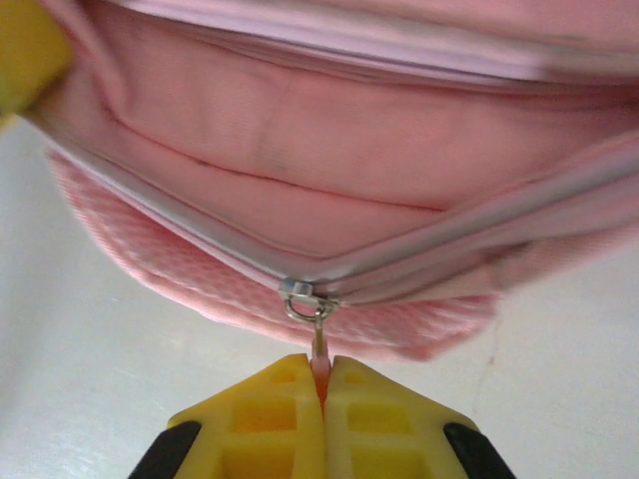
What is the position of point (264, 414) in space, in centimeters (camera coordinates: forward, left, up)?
(7.2, 1.0, -3.2)

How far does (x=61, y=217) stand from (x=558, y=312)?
0.751 feet

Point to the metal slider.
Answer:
(300, 292)

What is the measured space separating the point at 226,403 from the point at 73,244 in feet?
0.523

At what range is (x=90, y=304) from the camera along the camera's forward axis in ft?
0.624

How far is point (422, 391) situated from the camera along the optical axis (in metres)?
0.169

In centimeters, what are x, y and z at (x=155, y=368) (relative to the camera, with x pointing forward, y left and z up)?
(18.7, 7.8, -6.2)

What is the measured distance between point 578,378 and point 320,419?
145 millimetres

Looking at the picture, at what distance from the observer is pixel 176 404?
0.613ft

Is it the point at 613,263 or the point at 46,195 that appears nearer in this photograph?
the point at 613,263

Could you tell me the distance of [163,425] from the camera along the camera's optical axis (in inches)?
7.43

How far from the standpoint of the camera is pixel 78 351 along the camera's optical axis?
19.3 cm

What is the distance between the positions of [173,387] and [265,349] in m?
0.050

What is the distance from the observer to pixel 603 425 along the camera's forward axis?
15.9 cm

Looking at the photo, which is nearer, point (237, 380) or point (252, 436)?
point (252, 436)

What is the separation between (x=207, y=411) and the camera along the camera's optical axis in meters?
0.067

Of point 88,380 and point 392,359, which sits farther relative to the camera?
point 88,380

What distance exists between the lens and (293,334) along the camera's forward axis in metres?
0.159
